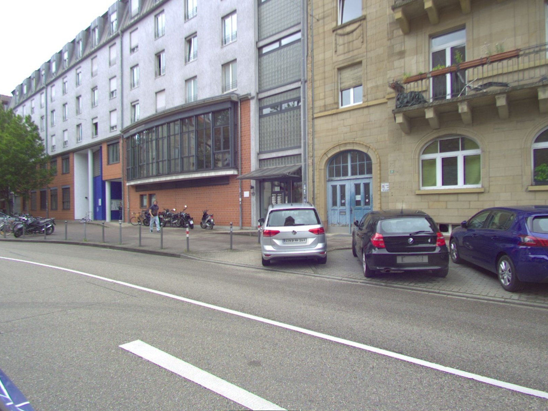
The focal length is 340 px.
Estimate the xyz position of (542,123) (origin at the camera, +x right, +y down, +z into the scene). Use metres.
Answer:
(8.09, -2.41, 10.51)

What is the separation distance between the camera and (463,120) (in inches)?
460

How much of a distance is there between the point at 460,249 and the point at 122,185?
101 ft

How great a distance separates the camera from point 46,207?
3904 centimetres

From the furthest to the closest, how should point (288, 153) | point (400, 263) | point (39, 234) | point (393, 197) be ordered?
1. point (39, 234)
2. point (288, 153)
3. point (393, 197)
4. point (400, 263)

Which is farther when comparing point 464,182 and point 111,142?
point 111,142

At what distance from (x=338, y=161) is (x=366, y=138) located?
308 centimetres

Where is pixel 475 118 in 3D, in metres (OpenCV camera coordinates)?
(6.72, -2.81, 11.56)

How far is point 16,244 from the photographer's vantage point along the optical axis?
55.1 ft

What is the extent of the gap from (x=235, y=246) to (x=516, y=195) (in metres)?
9.45

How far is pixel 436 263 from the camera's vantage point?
264 inches

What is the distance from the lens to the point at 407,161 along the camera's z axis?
42.6 ft

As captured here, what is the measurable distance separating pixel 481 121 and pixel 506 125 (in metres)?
0.70

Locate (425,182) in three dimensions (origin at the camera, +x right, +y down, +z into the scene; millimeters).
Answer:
(5758, -838, 13103)

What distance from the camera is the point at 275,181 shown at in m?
18.1

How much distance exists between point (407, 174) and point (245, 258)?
695 centimetres

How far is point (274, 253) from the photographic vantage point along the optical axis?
853 centimetres

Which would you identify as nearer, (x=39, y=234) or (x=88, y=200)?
(x=39, y=234)

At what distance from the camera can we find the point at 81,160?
35.1m

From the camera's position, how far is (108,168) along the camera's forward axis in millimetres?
29394

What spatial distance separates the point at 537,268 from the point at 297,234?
4686 millimetres

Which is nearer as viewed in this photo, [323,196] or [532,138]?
[532,138]

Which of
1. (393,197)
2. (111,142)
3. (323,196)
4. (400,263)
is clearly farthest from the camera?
(111,142)
